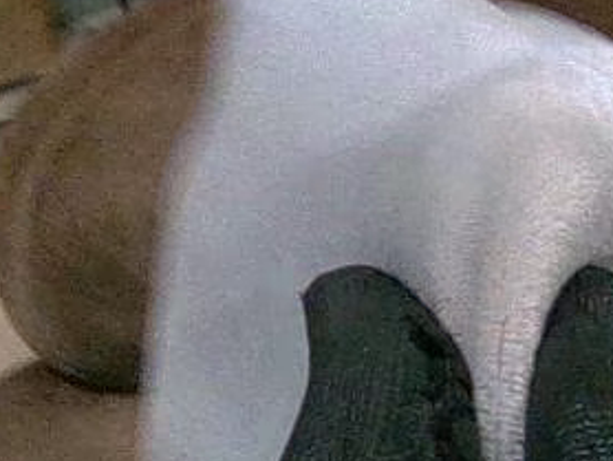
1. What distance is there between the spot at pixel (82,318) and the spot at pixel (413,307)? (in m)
About 0.630 m.
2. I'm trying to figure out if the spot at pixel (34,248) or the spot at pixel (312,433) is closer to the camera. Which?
The spot at pixel (312,433).
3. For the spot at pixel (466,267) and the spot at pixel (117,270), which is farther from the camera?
The spot at pixel (117,270).
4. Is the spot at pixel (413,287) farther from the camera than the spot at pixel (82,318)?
Nope.
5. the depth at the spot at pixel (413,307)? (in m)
About 0.073 m.
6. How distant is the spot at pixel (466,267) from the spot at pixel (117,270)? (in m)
About 0.604 m.
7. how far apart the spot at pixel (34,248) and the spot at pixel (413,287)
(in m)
About 0.610 m.
